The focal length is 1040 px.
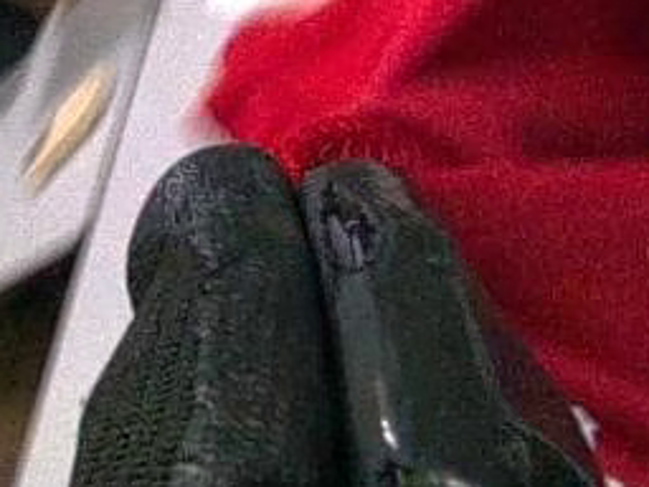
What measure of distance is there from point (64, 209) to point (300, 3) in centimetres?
31.7

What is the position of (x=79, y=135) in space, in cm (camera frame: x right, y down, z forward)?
(-20.4, -8.8, 82.8)

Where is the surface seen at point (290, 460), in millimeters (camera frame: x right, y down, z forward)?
(-2, 13, 61)

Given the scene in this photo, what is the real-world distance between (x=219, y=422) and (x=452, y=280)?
21mm

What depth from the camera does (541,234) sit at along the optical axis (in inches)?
3.91

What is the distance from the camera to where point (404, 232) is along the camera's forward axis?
0.08m

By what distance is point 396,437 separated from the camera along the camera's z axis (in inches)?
2.47

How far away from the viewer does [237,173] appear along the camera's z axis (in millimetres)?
85

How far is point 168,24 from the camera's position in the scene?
778 mm

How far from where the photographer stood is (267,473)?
6.0 centimetres

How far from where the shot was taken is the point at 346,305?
0.07 meters

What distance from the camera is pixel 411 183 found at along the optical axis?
0.288 feet

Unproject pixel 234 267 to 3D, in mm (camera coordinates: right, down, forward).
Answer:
(-7, 2, 72)

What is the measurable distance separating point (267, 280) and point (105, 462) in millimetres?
17

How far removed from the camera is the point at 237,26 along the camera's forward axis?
66.9 cm
